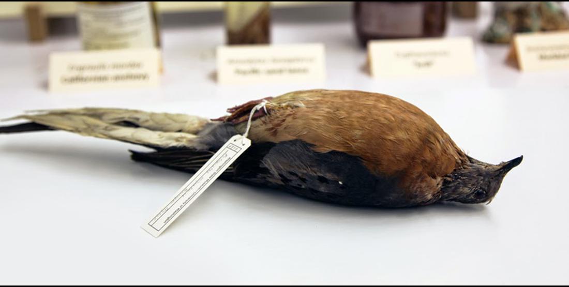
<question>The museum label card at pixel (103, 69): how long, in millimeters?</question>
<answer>96 mm</answer>
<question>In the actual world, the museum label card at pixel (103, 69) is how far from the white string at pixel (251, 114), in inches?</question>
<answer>11.8 in</answer>
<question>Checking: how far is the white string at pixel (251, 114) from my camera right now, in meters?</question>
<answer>0.662 m</answer>
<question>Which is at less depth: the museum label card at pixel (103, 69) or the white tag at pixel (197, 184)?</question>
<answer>The white tag</answer>
